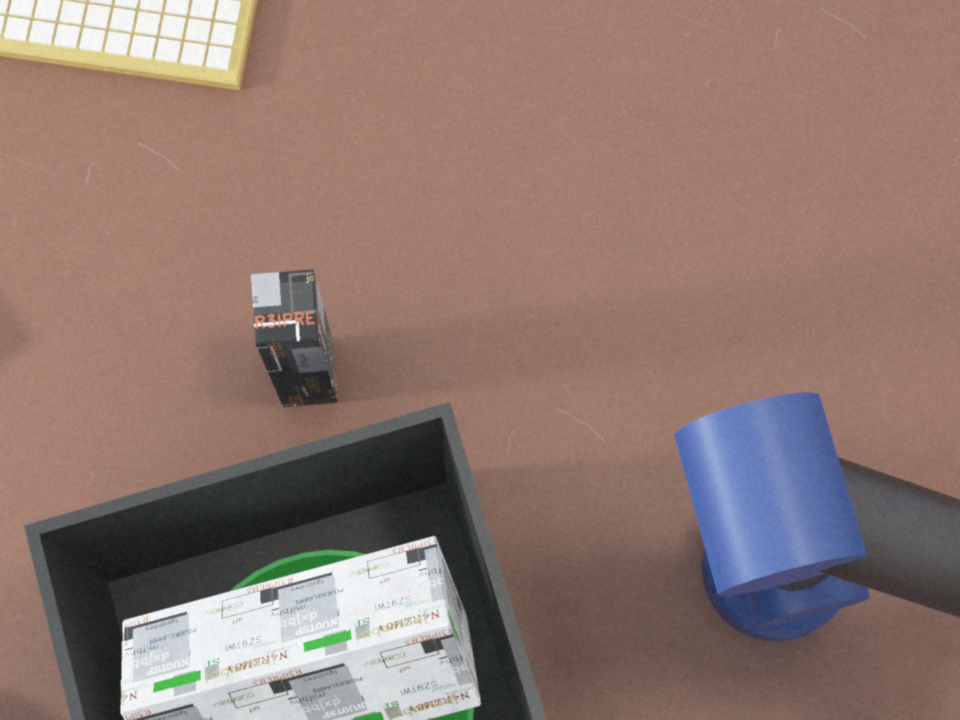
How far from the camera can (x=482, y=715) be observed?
1.295 meters

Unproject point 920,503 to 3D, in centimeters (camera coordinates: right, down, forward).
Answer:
(22.1, 7.2, 95.1)

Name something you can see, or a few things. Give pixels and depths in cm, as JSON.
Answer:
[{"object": "box", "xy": [294, 337], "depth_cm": 117.7}]

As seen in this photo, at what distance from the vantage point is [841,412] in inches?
53.20

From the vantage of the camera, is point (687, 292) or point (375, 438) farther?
point (687, 292)

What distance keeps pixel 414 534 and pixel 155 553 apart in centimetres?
18.1

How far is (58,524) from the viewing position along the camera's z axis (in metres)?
1.107

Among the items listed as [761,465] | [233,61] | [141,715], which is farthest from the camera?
[233,61]

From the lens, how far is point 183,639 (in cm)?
108.2

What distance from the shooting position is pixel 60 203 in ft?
4.550

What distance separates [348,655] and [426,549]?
0.080 meters

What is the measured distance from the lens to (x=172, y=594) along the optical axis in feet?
4.311

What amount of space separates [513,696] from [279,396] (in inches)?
10.39

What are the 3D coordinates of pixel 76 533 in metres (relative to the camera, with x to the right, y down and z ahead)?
(-0.242, 0.104, 1.134)

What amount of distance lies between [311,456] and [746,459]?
1.010 ft

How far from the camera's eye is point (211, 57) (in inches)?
55.01

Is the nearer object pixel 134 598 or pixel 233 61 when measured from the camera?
pixel 134 598

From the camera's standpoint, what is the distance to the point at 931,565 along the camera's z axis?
94.7 centimetres
